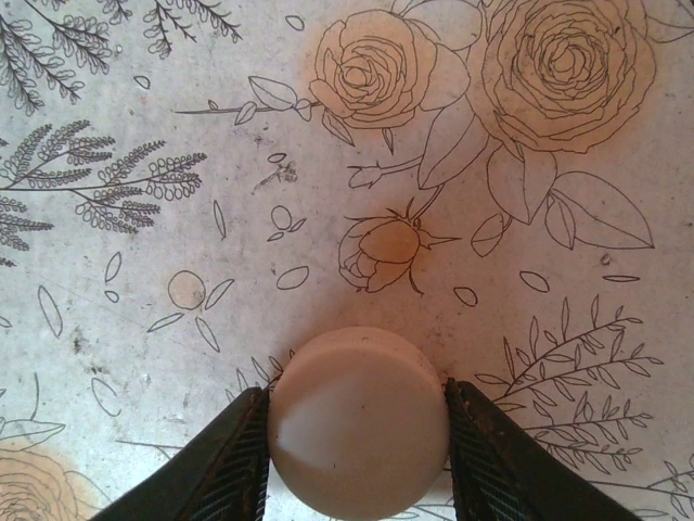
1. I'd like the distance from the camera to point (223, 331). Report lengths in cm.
9.9 cm
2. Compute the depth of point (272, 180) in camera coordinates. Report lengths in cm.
9.6 cm
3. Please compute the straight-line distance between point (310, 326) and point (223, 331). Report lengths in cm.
2.1 cm
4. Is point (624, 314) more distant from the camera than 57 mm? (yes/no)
yes
